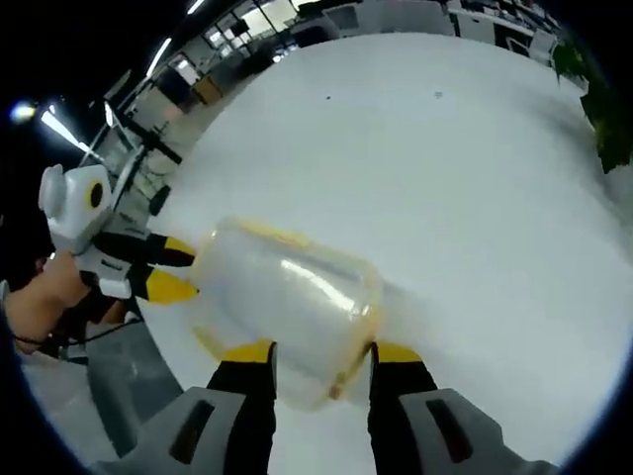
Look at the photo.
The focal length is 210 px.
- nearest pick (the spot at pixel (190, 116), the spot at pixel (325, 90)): The spot at pixel (325, 90)
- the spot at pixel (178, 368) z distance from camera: 24.5 cm
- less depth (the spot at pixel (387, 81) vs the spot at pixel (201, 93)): The spot at pixel (387, 81)
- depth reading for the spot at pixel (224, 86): 324.0 cm
